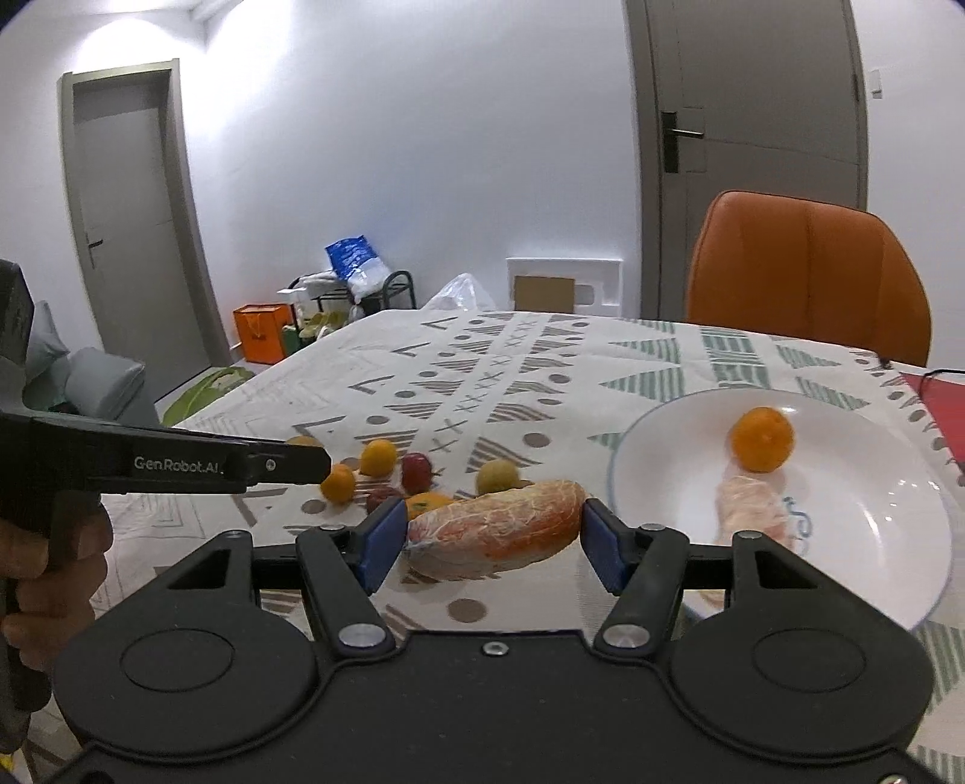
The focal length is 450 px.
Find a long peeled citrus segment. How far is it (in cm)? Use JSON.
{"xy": [493, 527], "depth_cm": 12.5}
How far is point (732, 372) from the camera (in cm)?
36.6
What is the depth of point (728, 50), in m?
1.056
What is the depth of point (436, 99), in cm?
153.3
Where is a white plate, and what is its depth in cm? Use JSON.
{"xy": [857, 495], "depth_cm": 20.7}
